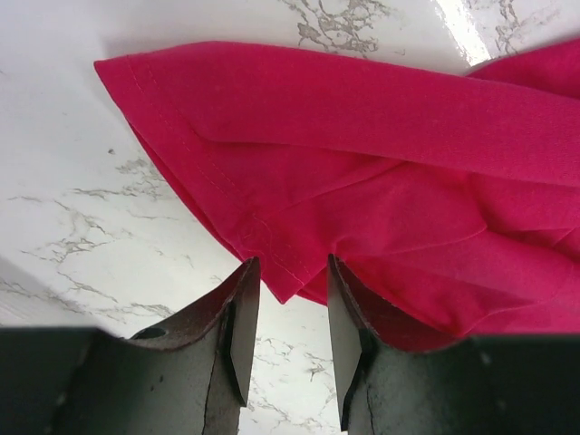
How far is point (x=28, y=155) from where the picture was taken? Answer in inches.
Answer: About 6.7 inches
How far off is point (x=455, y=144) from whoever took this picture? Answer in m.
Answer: About 0.136 meters
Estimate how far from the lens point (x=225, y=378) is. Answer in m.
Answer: About 0.074 meters
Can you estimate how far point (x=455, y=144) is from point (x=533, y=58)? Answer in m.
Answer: About 0.050 meters
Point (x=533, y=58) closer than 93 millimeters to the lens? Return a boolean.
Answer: False
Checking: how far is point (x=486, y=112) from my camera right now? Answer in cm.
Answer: About 13.5 centimeters
